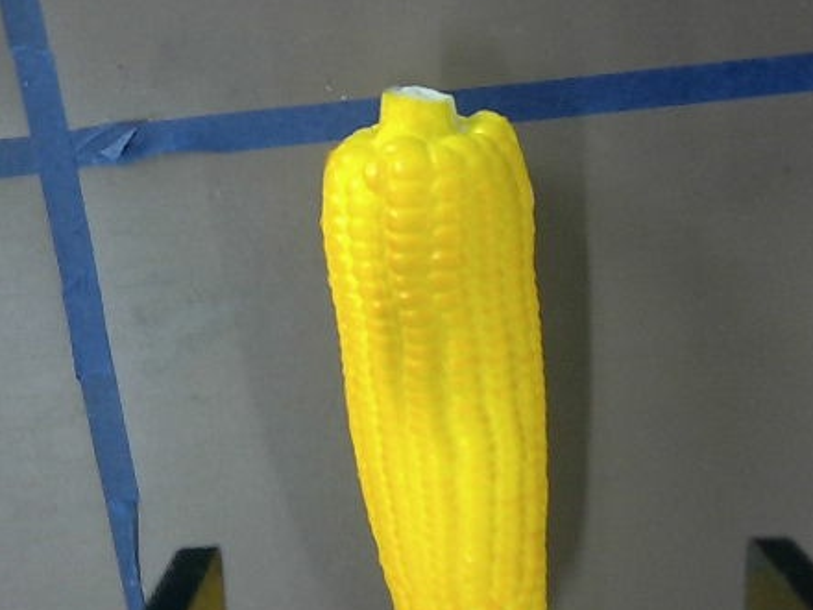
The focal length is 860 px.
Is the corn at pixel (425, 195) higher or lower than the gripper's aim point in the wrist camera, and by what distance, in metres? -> Up 0.068 m
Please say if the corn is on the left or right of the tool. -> Left
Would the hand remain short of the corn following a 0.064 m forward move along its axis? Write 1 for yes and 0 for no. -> 0
